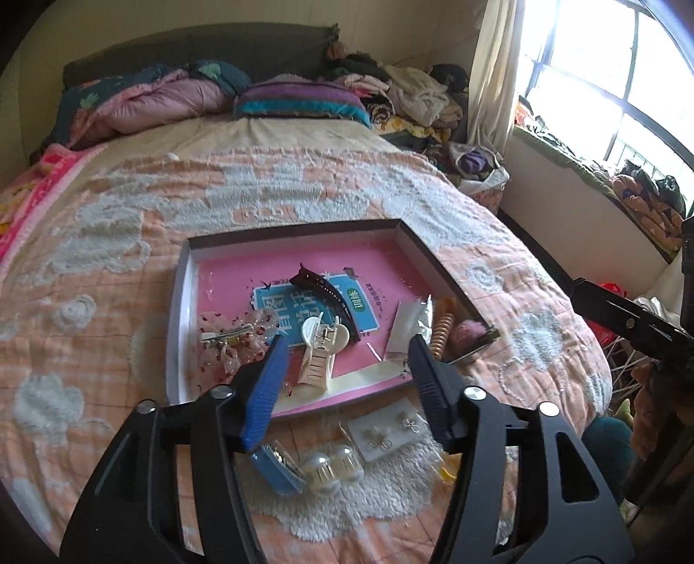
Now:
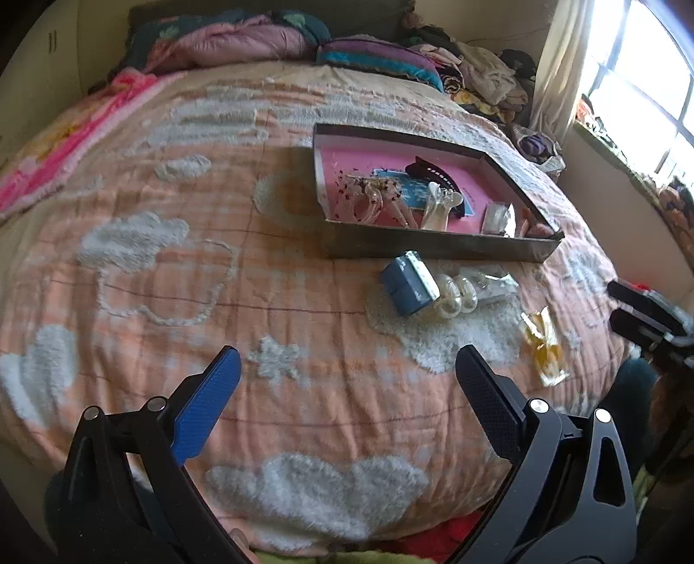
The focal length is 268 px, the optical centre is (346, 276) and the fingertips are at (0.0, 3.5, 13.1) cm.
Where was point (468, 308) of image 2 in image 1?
[352, 480]
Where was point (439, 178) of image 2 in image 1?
[329, 295]
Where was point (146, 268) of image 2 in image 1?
[62, 445]
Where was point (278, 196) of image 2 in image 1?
[149, 356]
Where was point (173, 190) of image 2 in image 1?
[68, 346]
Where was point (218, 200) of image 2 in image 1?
[102, 365]
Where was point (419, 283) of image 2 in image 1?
[281, 478]
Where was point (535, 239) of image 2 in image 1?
[451, 361]
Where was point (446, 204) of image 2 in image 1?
[325, 348]
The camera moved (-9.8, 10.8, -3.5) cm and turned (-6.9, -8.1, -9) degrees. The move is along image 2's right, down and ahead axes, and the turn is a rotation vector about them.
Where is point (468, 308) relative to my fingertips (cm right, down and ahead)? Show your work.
Match in image 1: (352, 480)
Lens distortion: too large to triangulate
Depth by eye ~ 20.9 cm
Right of the camera ~ 10.4 cm
Down from the camera ~ 2.7 cm
Offset = (right, down, depth) - fingertips = (10.4, 2.7, 20.9) - (0.0, 3.5, 13.1) = (10.4, -0.8, 7.8) cm
Between the fingers? no
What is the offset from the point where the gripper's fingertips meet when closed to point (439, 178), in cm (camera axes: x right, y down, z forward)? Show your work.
Match in image 1: (329, 295)
Lens distortion: too large to triangulate
Depth by eye ~ 30.7 cm
Right of the camera ~ 11.8 cm
Down from the camera ~ -12.3 cm
Offset = (right, down, depth) - fingertips = (11.8, -12.3, 30.7) - (0.0, 3.5, 13.1) = (11.8, -15.8, 17.6) cm
Between the fingers? no
